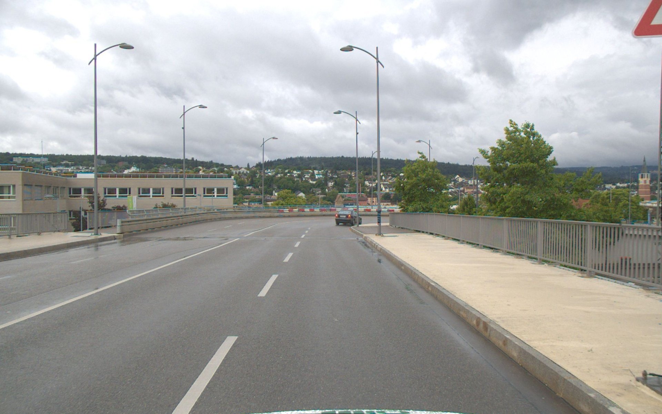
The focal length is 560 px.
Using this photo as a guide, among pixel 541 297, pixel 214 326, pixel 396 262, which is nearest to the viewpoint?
pixel 214 326

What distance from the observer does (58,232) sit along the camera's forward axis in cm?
2726

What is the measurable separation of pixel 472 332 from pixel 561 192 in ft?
78.9

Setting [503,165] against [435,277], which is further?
[503,165]

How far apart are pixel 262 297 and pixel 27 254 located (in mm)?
13186

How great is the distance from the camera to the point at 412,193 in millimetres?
38430

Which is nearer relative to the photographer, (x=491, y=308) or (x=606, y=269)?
(x=491, y=308)

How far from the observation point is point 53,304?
27.5ft

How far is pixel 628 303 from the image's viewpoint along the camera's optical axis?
7500 millimetres

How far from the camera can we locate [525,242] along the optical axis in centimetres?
1405

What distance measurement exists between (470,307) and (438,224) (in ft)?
56.2

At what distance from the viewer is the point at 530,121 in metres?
28.2

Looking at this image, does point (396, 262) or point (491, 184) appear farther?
point (491, 184)

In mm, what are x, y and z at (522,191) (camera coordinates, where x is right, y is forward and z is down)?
(9310, 27820, -549)

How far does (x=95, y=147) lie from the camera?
2618 cm

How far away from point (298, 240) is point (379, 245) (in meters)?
5.37

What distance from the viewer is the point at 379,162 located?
26590 millimetres

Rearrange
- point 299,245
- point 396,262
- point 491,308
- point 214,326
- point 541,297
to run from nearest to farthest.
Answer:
1. point 214,326
2. point 491,308
3. point 541,297
4. point 396,262
5. point 299,245

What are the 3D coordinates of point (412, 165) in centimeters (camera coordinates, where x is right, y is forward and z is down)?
(531, 3893, -256)

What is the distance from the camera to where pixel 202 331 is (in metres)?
6.60

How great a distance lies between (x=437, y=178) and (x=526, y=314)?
3297 cm

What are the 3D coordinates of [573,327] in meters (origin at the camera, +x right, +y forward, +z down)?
(2.62, 6.16, 1.30)

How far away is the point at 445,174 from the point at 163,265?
2823cm
